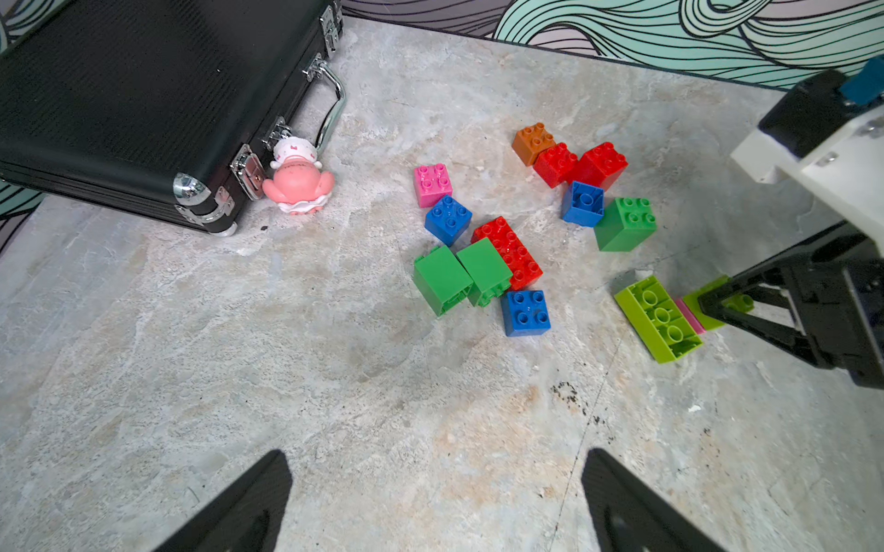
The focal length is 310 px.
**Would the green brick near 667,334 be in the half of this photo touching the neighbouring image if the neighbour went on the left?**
no

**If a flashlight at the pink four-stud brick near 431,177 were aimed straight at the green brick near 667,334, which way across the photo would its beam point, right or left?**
right

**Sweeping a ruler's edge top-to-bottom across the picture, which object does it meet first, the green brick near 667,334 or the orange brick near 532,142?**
the orange brick

